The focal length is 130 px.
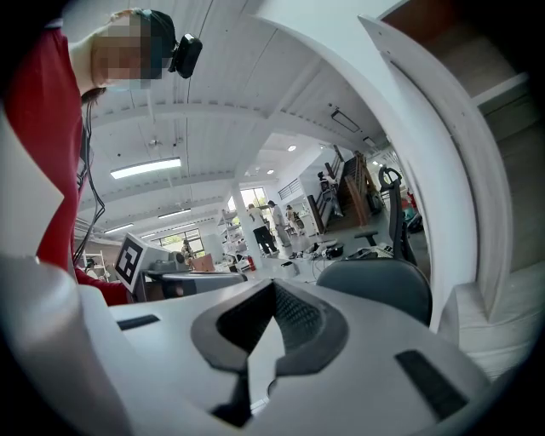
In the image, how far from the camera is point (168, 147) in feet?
5.740

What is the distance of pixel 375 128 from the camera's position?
9.087ft

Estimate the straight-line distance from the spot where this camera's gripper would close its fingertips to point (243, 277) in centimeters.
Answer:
7.1

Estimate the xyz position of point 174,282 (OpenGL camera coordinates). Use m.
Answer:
(-0.122, -0.081, -0.126)

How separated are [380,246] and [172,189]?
169.33 inches

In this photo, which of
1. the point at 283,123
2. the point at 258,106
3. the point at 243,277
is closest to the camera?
the point at 243,277

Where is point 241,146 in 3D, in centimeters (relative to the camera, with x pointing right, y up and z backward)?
(-69.6, 155.4, -261.7)

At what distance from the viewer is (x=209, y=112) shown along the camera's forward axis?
4.402 feet

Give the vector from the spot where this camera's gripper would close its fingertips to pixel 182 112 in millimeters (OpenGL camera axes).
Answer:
(-1130, 1367, -1053)

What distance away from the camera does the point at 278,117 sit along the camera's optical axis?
1.925m

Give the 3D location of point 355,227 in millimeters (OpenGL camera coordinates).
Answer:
(2008, -269, -2808)

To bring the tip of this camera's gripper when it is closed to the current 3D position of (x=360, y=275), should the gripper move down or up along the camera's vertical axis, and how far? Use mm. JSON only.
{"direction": "down", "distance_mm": 148}

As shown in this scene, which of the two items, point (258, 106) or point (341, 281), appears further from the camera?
point (258, 106)

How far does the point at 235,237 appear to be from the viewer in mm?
4073

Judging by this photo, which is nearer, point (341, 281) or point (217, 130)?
point (341, 281)

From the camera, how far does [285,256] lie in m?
2.841

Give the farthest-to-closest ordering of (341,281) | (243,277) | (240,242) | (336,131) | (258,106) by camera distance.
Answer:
1. (240,242)
2. (336,131)
3. (258,106)
4. (341,281)
5. (243,277)

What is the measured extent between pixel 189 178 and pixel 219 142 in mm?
1373

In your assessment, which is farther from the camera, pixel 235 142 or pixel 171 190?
pixel 171 190

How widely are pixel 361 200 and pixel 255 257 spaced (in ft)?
10.438

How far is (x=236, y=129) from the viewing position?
2.074 metres

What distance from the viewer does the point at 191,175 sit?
291.7 cm

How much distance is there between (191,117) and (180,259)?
1.995 m

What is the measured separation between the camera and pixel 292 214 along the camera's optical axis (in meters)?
4.595

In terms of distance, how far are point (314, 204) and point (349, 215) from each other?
40.67 inches

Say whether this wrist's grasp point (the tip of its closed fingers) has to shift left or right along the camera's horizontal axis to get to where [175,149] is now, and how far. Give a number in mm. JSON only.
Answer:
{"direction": "left", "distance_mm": 1777}

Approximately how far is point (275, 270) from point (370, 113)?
177.11 inches
